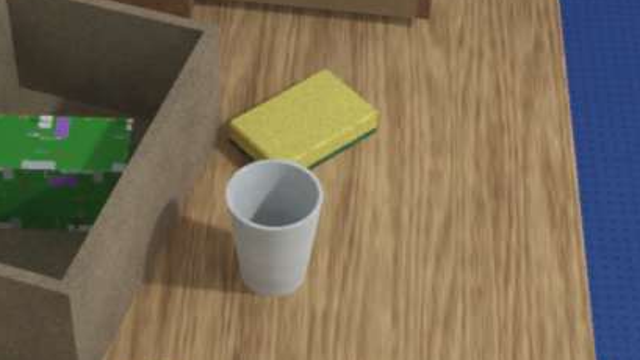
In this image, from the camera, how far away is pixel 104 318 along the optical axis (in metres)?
1.13

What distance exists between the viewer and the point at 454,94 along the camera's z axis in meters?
1.37

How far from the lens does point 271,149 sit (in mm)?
1278

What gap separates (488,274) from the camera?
1224 mm

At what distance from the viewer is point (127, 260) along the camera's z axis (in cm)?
115.2

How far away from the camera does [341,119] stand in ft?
4.28
